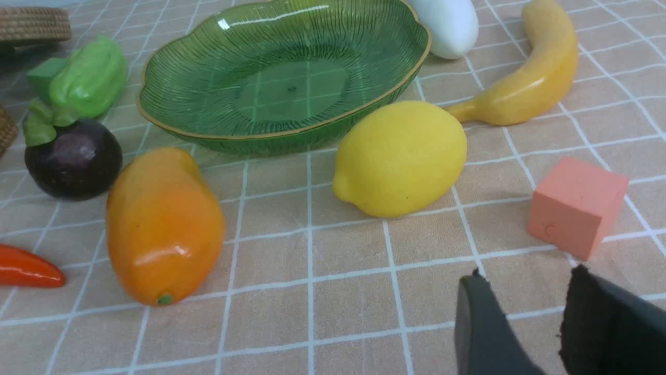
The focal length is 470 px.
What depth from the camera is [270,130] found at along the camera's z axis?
15.20 inches

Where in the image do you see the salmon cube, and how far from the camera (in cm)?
(577,205), 24.3 cm

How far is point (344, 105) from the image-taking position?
40.0cm

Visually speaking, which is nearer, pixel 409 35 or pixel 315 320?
pixel 315 320

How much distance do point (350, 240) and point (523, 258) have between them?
100 mm

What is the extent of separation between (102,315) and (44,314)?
4.0cm

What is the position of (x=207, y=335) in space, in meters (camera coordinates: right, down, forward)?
(-0.074, 0.076, 0.259)

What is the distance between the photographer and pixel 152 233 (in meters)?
0.248

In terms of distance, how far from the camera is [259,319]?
0.857 feet

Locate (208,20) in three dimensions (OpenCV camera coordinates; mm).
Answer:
(-132, -173, 466)

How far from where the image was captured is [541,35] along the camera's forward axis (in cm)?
37.1

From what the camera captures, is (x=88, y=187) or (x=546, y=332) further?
(x=88, y=187)

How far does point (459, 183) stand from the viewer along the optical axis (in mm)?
312

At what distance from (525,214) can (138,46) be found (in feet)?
1.575

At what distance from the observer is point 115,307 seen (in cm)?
28.2

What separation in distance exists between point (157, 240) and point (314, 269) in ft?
0.290

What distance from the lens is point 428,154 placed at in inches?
10.34

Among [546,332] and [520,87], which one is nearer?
[546,332]
